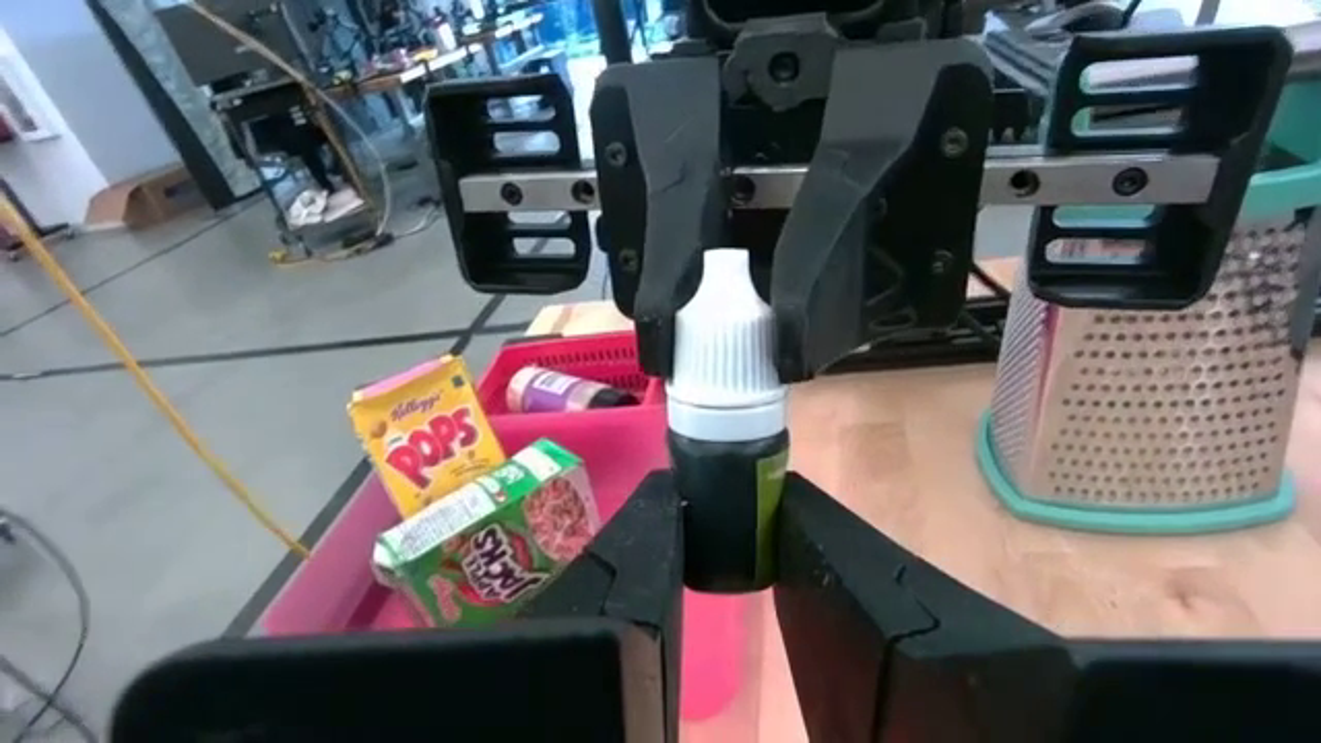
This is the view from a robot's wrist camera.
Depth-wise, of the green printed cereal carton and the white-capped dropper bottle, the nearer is the white-capped dropper bottle.
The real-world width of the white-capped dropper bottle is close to 16 mm.
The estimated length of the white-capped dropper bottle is 48 mm.
